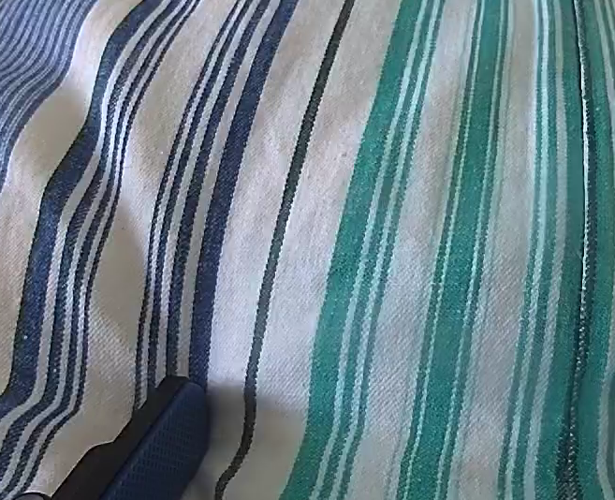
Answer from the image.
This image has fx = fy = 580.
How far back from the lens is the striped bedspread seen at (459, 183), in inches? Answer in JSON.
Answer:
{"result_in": 4.1}
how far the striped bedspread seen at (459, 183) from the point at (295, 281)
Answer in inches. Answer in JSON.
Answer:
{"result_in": 1.4}
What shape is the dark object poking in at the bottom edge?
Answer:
Long with a rounded end
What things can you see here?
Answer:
Striped fabric, a dark blue and black object
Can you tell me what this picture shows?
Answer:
A close view of white fabric with blue, green and dark grey stripes, with a dark blue and black object at the lower left.
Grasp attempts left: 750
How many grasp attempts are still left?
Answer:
There are 750 grasp attempts left.
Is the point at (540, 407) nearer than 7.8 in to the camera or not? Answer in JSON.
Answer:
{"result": true}
